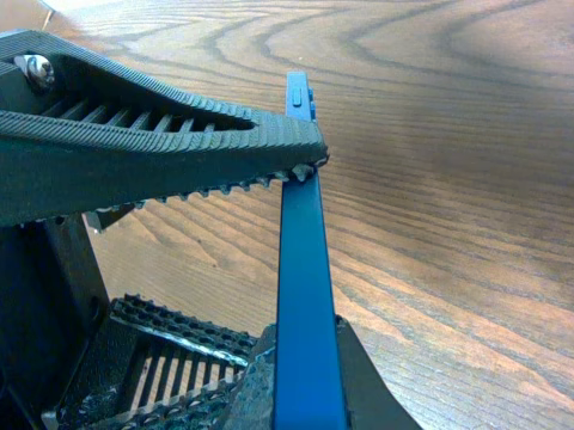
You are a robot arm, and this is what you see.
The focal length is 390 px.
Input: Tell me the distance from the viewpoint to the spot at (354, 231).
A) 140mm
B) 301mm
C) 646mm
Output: B
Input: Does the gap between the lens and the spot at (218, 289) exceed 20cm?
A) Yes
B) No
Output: A
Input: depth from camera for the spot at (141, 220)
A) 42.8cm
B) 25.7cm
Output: A
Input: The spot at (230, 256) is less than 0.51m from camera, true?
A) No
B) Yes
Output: B
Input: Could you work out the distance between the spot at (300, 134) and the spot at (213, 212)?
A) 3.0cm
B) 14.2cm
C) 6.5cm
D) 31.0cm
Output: D
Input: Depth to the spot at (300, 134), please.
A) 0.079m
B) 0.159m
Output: A
